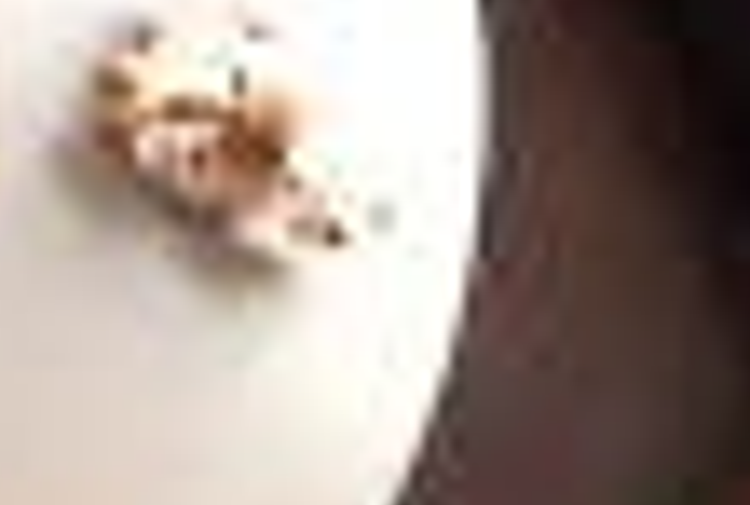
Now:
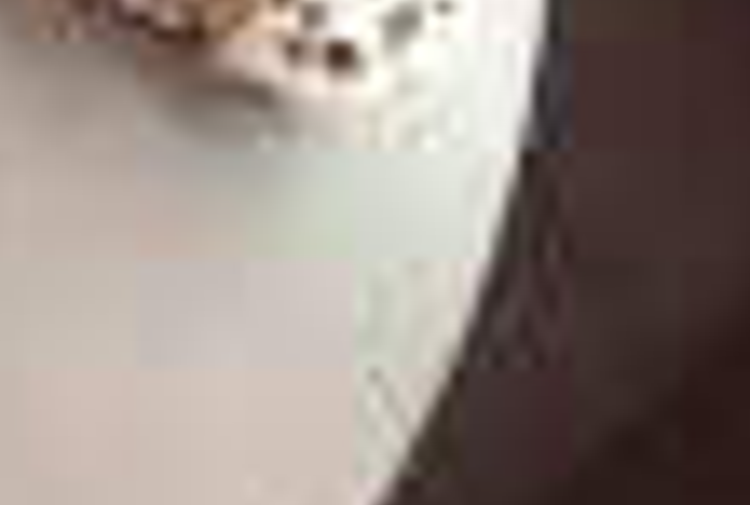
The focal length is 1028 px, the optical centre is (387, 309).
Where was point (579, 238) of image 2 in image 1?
[492, 459]
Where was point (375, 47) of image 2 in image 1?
[360, 230]
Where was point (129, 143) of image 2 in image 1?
[162, 295]
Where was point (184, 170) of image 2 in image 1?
[201, 321]
